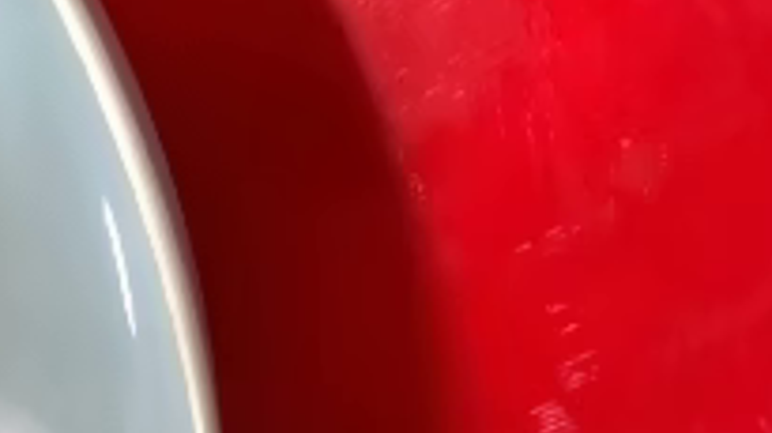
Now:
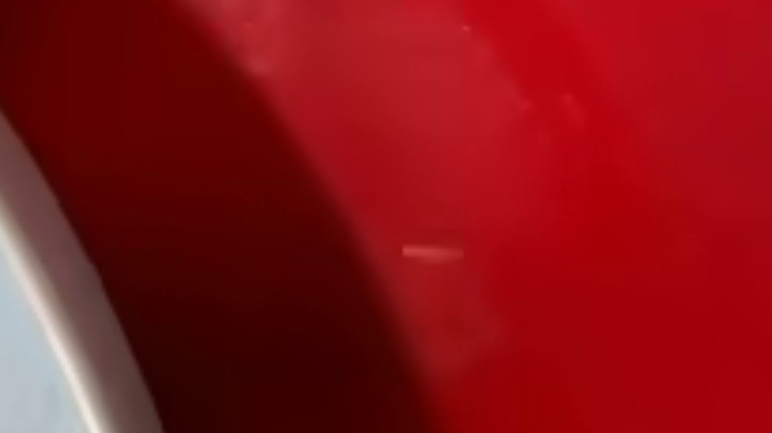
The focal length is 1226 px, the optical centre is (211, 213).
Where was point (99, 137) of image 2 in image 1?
out of view
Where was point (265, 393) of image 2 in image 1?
[287, 124]
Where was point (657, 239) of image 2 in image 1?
out of view
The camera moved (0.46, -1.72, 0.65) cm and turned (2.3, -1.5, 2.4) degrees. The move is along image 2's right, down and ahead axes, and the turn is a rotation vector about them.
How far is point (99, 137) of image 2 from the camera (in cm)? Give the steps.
In image 1: out of view, so can't triangulate
Depth by eye ≈ 9.3 cm
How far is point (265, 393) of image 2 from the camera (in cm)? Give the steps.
In image 1: (287, 124)
Lens distortion: small
Without the rotation = (287, 124) rotated by (-2.3, 1.5, -2.4) degrees = (316, 169)
Shift in y = 169 − 393 = -224 px
Pixels from centre = 169 − 213 = -44 px
Depth = (focal length × move down − pixels from centre × move ahead) / shift = (1226 × (-1.72) − (-44) × 0.65) / (-224) = (-2108.72 − (-28.6)) / (-224) = -2080.12 / (-224) = 9.3 cm
